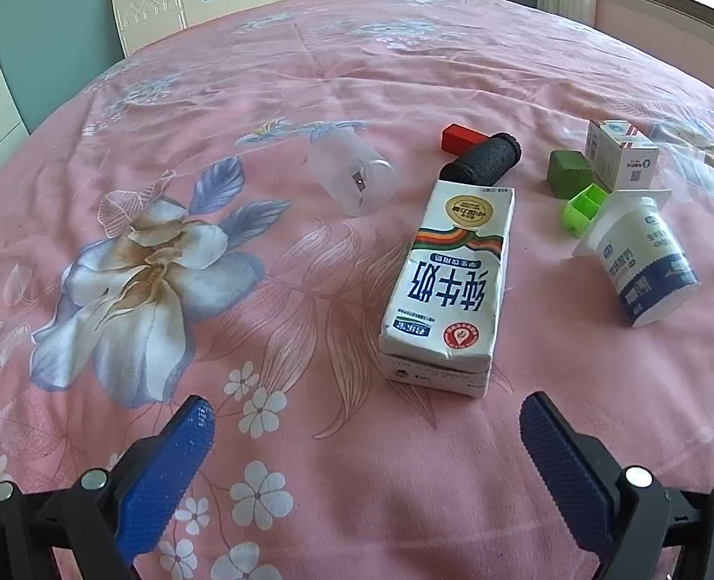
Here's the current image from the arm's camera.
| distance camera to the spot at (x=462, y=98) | 15.1 inches |
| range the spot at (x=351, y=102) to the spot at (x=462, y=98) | 5.1 inches |
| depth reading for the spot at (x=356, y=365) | 7.0 inches |
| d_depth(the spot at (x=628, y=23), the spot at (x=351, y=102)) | 27.2 inches |
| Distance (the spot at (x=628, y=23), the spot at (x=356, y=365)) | 79.6 inches |
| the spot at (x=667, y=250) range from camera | 5.9 inches |
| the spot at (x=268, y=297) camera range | 8.3 inches |
